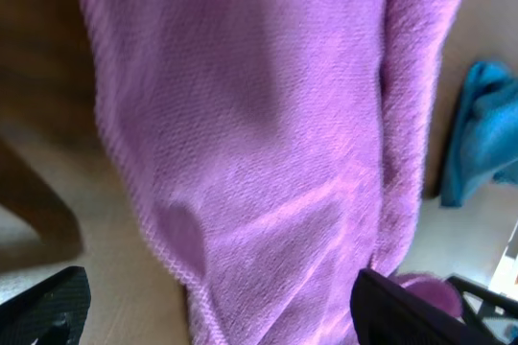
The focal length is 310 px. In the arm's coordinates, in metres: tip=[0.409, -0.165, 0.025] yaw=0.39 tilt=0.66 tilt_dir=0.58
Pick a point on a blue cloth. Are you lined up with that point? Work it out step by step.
Blue cloth: at (484, 154)
Spot straight below the gripper: (163, 237)
Error right in the picture ≈ 0.268 m
Error up in the picture ≈ -0.002 m
Picture right, in the arm's axes = (cos(yaw), sin(yaw)) = (cos(0.39), sin(0.39)) = (0.925, 0.380)
Picture up, in the arm's axes = (-sin(yaw), cos(yaw)) = (-0.380, 0.925)
Move = error right · picture right + error up · picture up = 0.268 · (0.925, 0.380) + (-0.002) · (-0.380, 0.925) = (0.249, 0.100) m
Goal = tip + move = (0.409, -0.165) + (0.249, 0.100) = (0.658, -0.065) m
Length of the move = √(0.249² + 0.100²) = 0.268 m
Lined up (within 0.02 m)? 0.268 ≥ 0.02, so no
